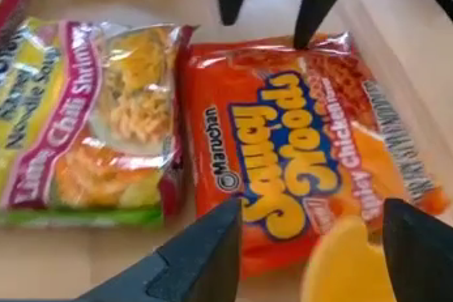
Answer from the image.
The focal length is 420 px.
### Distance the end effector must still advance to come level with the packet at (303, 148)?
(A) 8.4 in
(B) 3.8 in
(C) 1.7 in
B

